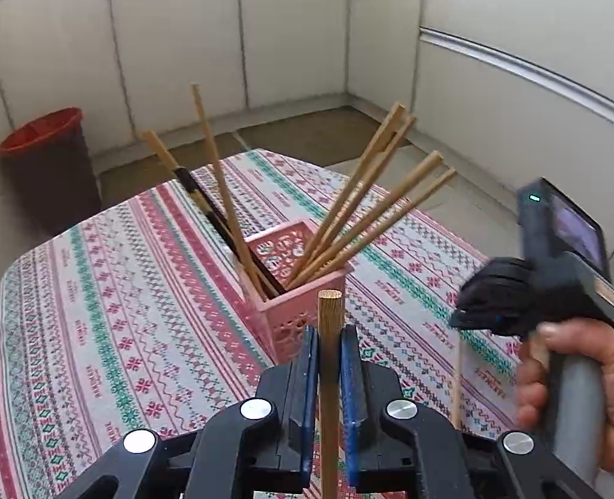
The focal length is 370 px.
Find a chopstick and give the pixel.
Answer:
(329,456)

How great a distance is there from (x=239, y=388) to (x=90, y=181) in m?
0.89

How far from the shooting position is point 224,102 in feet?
3.93

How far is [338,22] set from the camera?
3.820ft

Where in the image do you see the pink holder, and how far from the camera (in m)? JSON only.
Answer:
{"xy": [298, 297], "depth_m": 0.265}

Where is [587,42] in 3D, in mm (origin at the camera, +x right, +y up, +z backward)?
(541, 409, -492)

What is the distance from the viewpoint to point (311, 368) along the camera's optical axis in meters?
0.10

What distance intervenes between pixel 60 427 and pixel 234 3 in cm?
117.2

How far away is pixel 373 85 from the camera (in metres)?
1.21

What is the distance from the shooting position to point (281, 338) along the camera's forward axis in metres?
0.29

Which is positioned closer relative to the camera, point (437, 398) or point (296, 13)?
point (437, 398)

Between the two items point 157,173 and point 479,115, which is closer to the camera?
point 479,115

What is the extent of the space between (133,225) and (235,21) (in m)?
0.88

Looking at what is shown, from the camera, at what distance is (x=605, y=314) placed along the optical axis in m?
0.15

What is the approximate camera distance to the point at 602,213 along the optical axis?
61.2cm

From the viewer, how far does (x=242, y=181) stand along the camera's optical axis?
54.9 centimetres

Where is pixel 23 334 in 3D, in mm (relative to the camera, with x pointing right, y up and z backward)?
(-347, -103, -350)

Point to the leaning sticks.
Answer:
[367,212]

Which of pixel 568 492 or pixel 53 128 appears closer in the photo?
pixel 568 492

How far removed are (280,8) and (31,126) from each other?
2.851 feet
